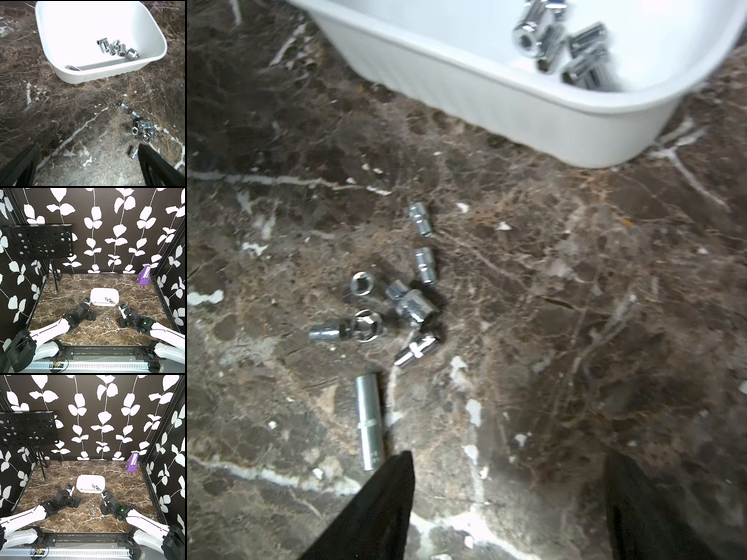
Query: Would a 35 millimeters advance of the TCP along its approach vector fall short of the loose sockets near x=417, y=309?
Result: yes
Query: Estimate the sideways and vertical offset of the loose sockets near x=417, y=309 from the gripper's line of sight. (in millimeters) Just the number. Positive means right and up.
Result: [-48, 2]
